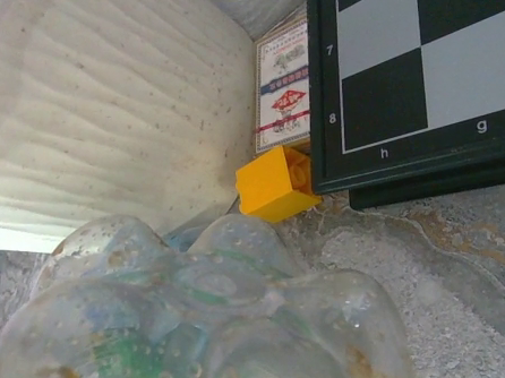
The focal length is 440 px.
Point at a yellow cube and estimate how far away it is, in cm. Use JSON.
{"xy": [274, 182], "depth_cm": 26.1}
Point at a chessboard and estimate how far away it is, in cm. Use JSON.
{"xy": [430, 53], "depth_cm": 19.4}
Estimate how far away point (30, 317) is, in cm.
6.4
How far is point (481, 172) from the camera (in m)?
0.191
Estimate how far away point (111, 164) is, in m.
0.249
